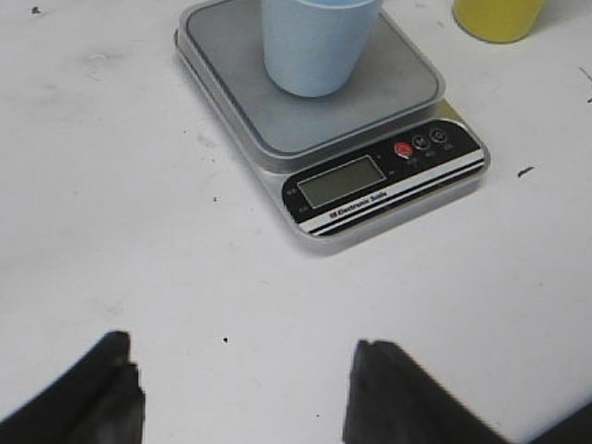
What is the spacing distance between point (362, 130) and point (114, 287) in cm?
18.1

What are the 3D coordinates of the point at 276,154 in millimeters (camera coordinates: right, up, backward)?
(-12, 41, -406)

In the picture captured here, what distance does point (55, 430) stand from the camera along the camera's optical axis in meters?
0.080

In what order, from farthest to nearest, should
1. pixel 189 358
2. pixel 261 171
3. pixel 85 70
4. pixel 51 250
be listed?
pixel 85 70 > pixel 261 171 > pixel 51 250 > pixel 189 358

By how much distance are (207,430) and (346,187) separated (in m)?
0.167

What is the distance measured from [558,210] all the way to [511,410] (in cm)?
14.8

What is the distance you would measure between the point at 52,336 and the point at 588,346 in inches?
12.07

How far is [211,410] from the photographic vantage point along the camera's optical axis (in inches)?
13.92

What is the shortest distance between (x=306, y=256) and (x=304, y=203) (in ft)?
0.108

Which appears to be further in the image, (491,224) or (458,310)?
(491,224)

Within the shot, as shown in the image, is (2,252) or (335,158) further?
(335,158)

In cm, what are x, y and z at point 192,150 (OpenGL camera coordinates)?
(-6.9, 4.8, -44.7)

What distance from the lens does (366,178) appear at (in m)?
0.425

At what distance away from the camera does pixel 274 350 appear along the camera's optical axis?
0.376 meters

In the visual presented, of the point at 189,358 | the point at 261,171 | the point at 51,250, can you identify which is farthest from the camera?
the point at 261,171

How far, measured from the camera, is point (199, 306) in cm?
38.5

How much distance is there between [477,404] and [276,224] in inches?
6.16

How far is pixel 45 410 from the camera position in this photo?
8.5 cm

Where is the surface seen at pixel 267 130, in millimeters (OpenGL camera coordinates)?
(-17, 56, -416)

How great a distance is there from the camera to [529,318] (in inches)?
16.09

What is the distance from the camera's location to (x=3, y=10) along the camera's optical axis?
1.630ft

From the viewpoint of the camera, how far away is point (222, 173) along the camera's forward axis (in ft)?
1.440
